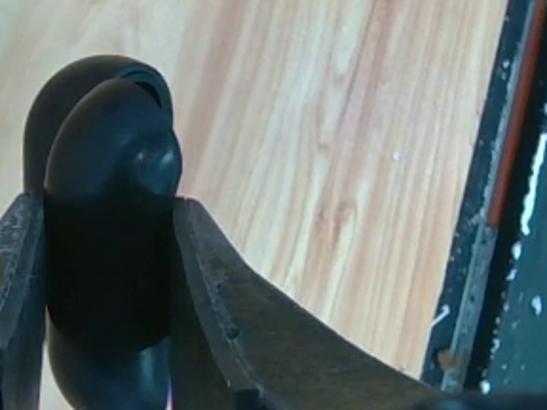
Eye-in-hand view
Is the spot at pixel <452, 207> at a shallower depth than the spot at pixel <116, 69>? no
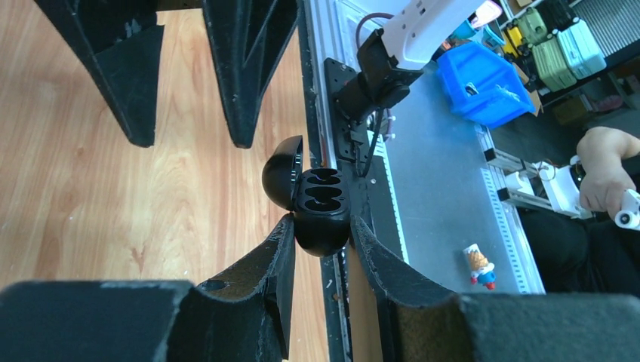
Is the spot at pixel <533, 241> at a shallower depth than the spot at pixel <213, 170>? no
